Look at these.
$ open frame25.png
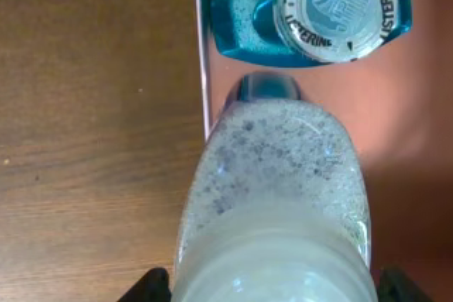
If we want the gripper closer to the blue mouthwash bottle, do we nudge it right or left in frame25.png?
Right.
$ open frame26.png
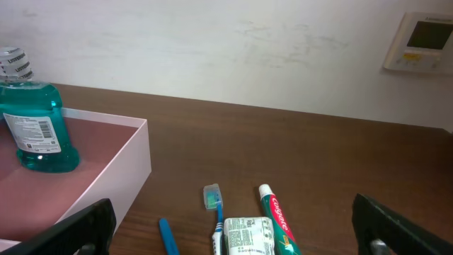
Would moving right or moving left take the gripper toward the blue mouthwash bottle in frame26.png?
Left.
